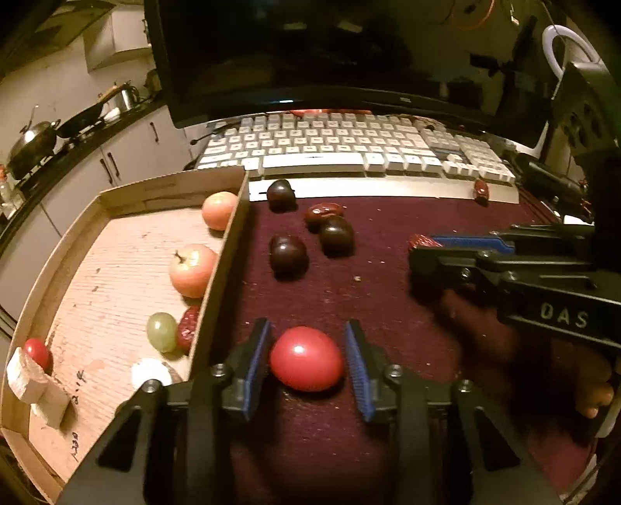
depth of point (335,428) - 95mm
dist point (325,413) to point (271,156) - 229mm
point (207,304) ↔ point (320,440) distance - 88mm
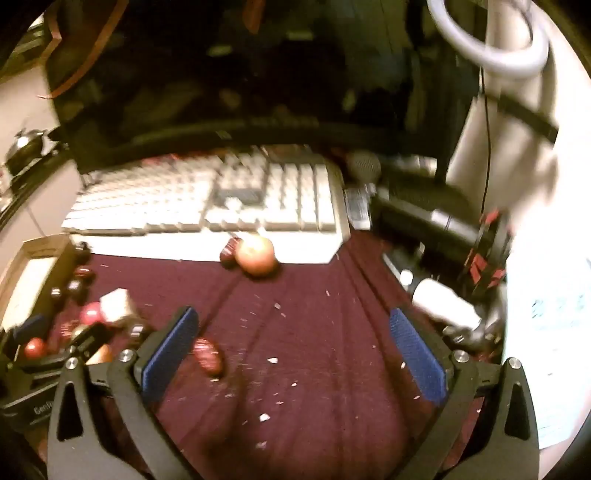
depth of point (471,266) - 144mm
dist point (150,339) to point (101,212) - 289mm
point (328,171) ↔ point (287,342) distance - 215mm
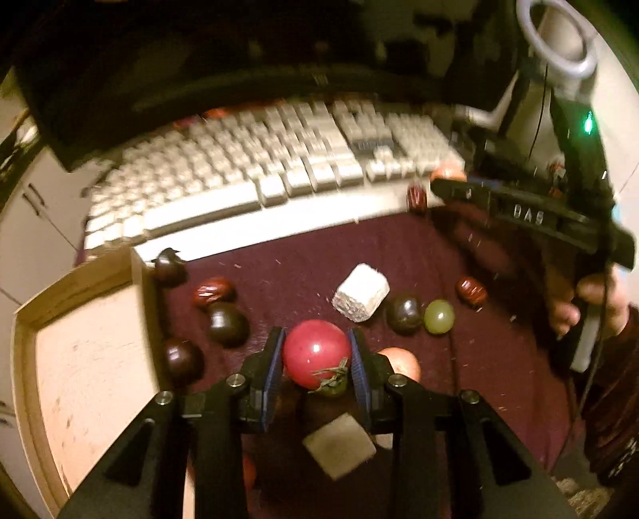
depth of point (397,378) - 77mm
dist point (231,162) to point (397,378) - 210mm
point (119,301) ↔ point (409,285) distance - 233mm
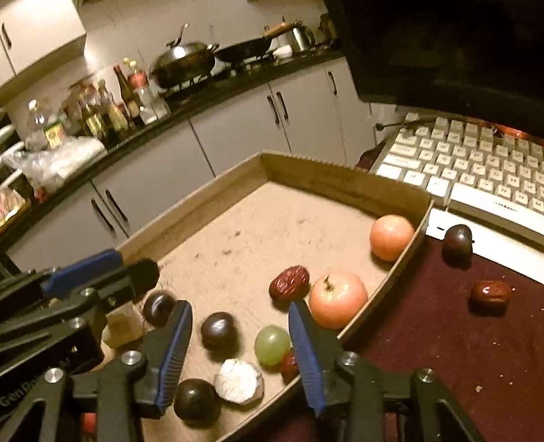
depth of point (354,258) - 191mm
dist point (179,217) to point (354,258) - 171mm
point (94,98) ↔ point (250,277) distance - 997mm
